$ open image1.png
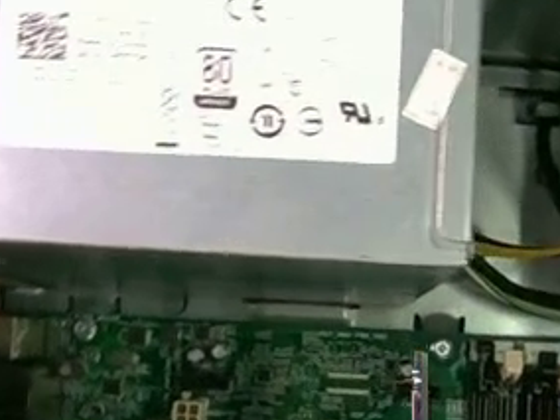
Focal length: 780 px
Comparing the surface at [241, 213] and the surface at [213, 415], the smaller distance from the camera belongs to the surface at [241, 213].
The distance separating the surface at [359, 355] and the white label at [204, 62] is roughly 15.7 centimetres.
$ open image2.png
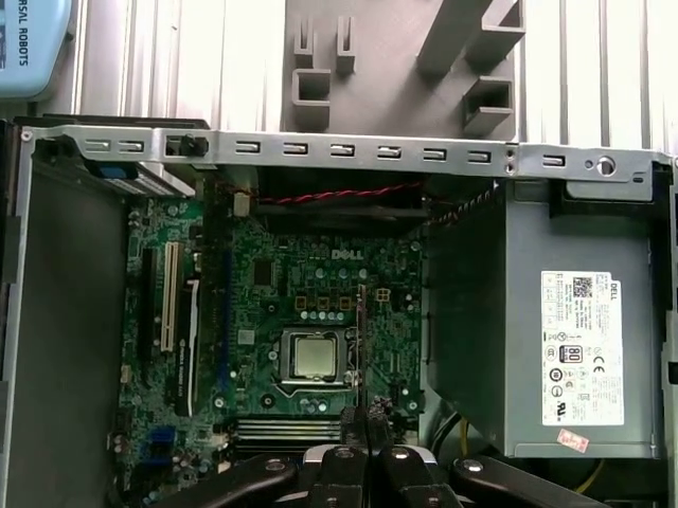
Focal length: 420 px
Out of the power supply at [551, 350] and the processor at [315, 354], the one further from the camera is the processor.
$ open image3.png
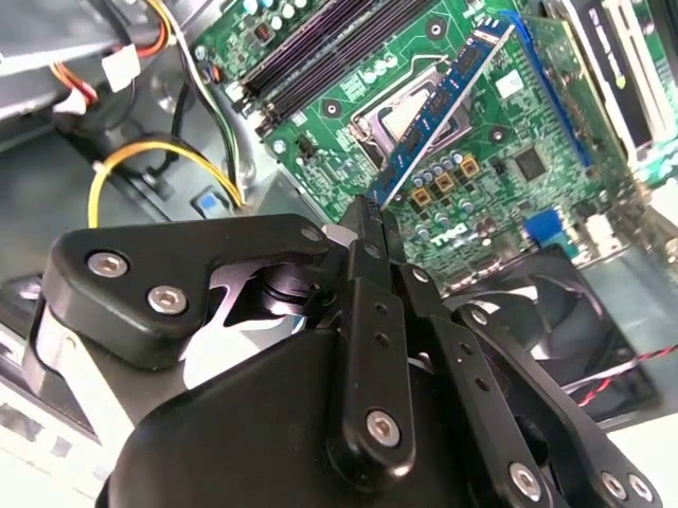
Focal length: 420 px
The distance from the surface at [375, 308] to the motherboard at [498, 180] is 22.0 centimetres.
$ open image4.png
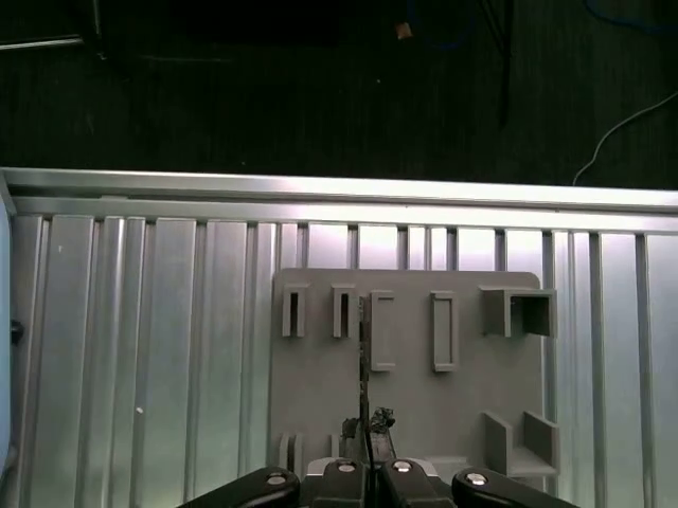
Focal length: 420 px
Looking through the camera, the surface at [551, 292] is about 29.1 centimetres away.
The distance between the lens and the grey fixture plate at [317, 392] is 31.5 centimetres.
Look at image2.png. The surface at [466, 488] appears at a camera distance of 10.7 centimetres.
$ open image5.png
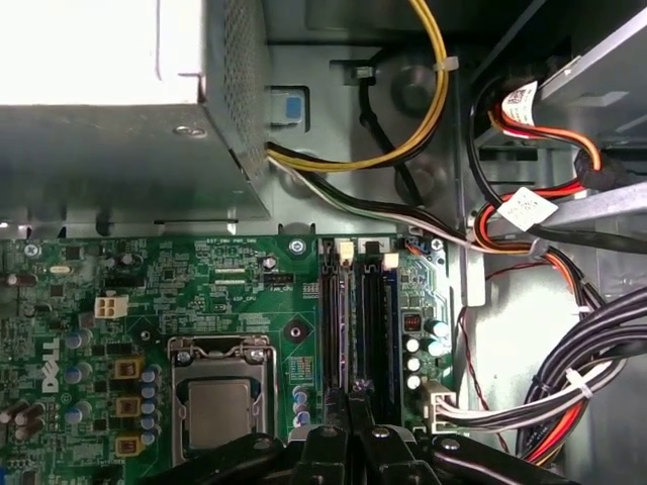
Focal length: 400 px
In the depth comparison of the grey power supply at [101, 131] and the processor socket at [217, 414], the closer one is the grey power supply.
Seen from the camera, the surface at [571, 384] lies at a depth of 15.7 centimetres.
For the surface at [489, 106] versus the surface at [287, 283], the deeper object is the surface at [287, 283].
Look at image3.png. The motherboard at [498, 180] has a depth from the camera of 28.1 centimetres.
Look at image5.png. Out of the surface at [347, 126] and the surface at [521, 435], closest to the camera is the surface at [521, 435].
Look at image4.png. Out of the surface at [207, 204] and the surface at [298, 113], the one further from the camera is the surface at [298, 113].
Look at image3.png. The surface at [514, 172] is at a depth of 27.7 centimetres.
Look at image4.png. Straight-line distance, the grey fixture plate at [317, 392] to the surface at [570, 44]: 134.2 centimetres.
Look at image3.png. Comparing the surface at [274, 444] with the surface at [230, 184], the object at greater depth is the surface at [230, 184].
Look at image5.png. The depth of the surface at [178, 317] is 20.1 centimetres.
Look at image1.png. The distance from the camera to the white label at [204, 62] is 16.0 centimetres.
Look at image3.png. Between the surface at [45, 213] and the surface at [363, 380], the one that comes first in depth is the surface at [363, 380].
